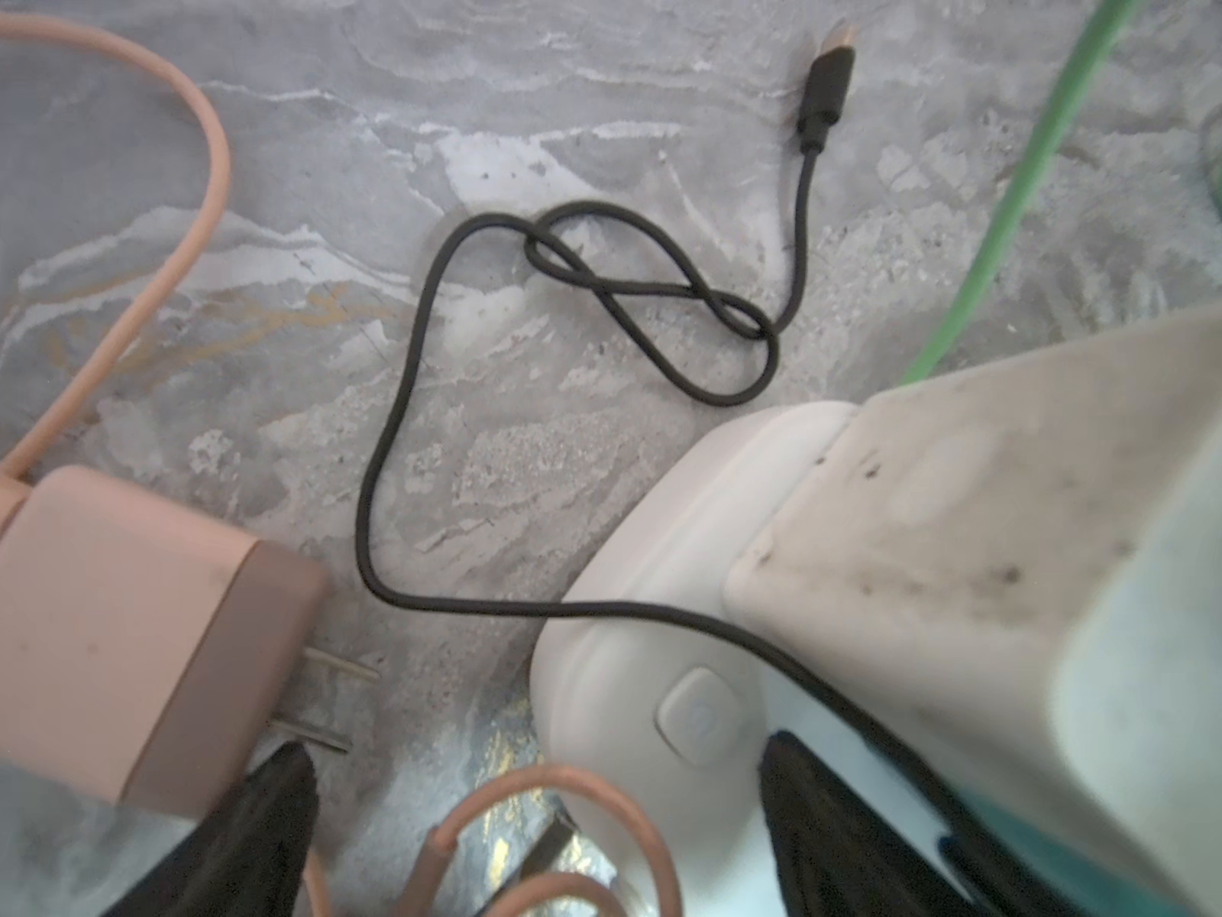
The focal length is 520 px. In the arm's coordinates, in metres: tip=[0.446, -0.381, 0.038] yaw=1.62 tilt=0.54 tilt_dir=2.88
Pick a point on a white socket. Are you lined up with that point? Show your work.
White socket: at (617, 620)
Spot straight below the gripper: (533, 764)
Offset right in the image ≈ 0.014 m
Offset up in the image ≈ 0.025 m
Image right, in the arm's axes = (cos(yaw), sin(yaw)) = (cos(1.62), sin(1.62)) = (-0.049, 0.999)
Image up, in the arm's axes = (-sin(yaw), cos(yaw)) = (-0.999, -0.049)
Move = offset right × image right + offset up × image up = 0.014 × (-0.049, 0.999) + 0.025 × (-0.999, -0.049) = (-0.026, 0.013) m
New position = tip + move = (0.446, -0.381) + (-0.026, 0.013) = (0.420, -0.368) m
Length of the move = √((-0.026)² + 0.013²) = 0.029 m
Lined up (within 0.02 m)? 0.029 ≥ 0.02, so no
